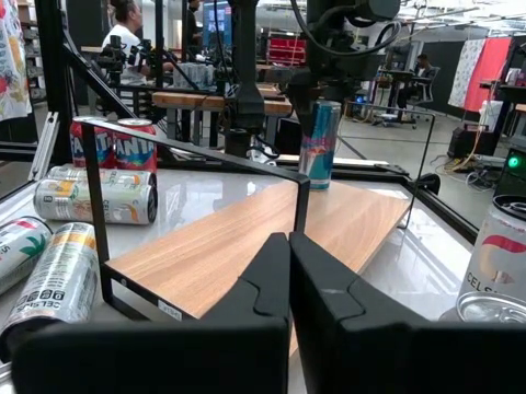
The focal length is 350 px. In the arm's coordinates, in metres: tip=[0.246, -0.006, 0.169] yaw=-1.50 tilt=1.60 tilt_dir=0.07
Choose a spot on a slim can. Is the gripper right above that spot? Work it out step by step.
Slim can: at (55, 300)
Where the gripper would land: below the image
Error right in the image ≈ -0.152 m
Error up in the image ≈ 0.132 m
Image right, in the arm's axes = (cos(yaw), sin(yaw)) = (cos(-1.50), sin(-1.50)) = (0.071, -0.997)
Image up, in the arm's axes = (-sin(yaw), cos(yaw)) = (0.997, 0.071)
Move = error right × image right + error up × image up = -0.152 × (0.071, -0.997) + 0.132 × (0.997, 0.071) = (0.121, 0.161) m
New position = tip + move = (0.246, -0.006) + (0.121, 0.161) = (0.367, 0.155) m
Length of the move = √(0.121² + 0.161²) = 0.201 m
Lined up (within 0.02 m)? 0.201 ≥ 0.02, so no
